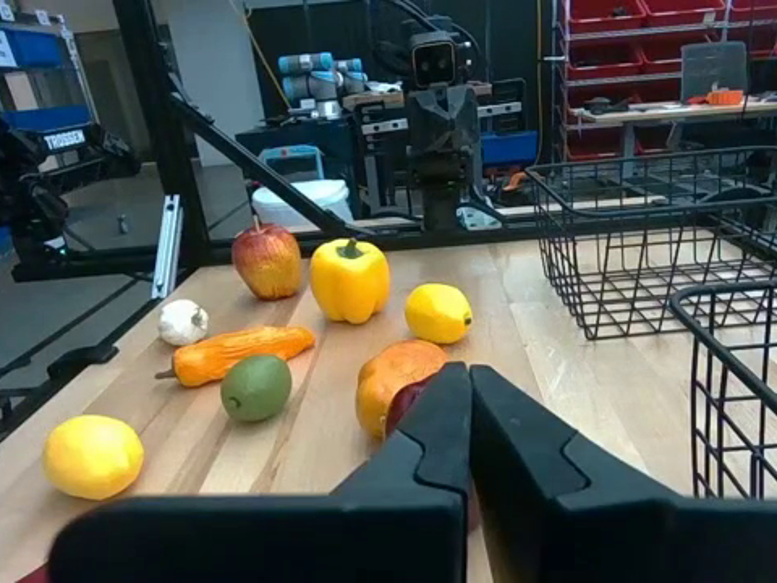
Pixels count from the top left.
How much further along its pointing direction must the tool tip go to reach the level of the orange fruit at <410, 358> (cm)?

approximately 22.4 cm

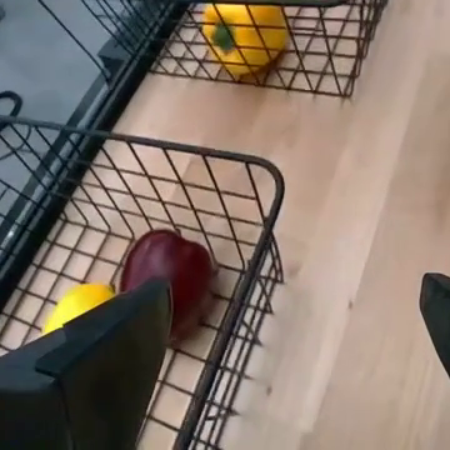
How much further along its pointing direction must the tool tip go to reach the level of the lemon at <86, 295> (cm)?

approximately 16.2 cm

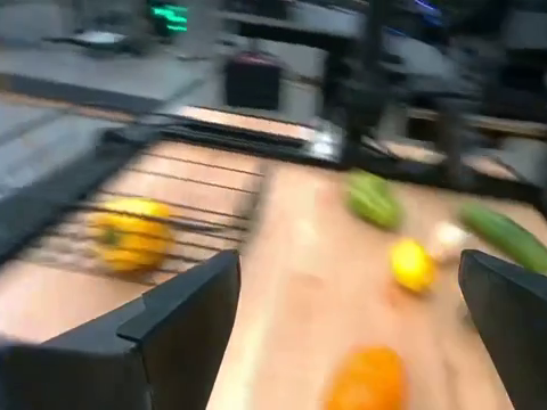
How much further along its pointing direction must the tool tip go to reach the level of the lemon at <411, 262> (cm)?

approximately 29.8 cm

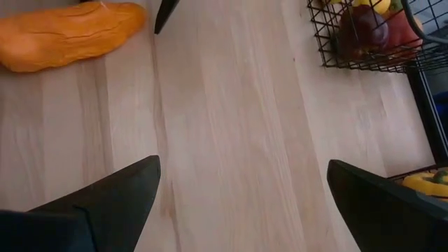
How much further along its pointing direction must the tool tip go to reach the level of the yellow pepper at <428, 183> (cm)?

approximately 16.9 cm

